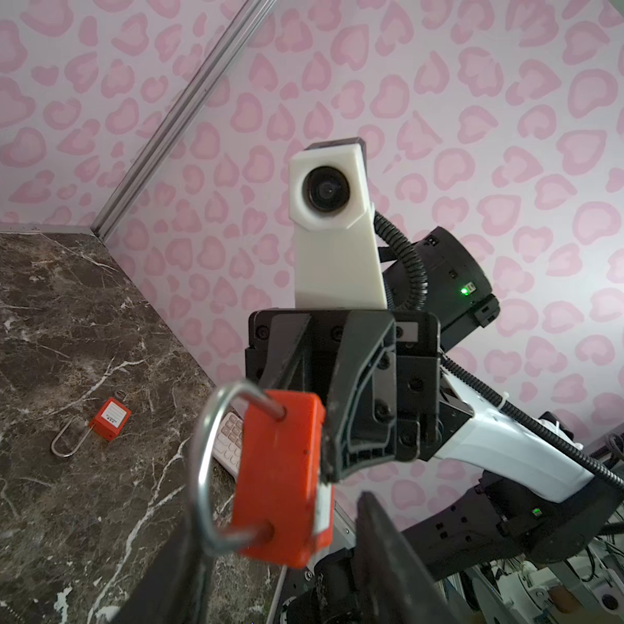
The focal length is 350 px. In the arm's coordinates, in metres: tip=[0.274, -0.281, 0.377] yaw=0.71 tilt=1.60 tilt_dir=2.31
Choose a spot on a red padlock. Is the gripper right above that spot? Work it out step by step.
Red padlock: at (278, 475)
Where the gripper would land: (279, 513)
Gap right in the image ≈ -0.009 m
Gap up in the image ≈ 0.002 m
Image right, in the arm's axes = (cos(yaw), sin(yaw)) = (cos(0.71), sin(0.71)) = (0.758, 0.652)
Image up, in the arm's axes = (-sin(yaw), cos(yaw)) = (-0.652, 0.758)
Move = gap right * image right + gap up * image up = -0.009 * (0.758, 0.652) + 0.002 * (-0.652, 0.758) = (-0.008, -0.004) m
Goal = tip + move = (0.274, -0.281) + (-0.008, -0.004) = (0.266, -0.285) m
Distance to move = sqrt((-0.008)^2 + (-0.004)^2) = 0.009 m
Lined up (within 0.02 m)? 0.009 < 0.02, so yes
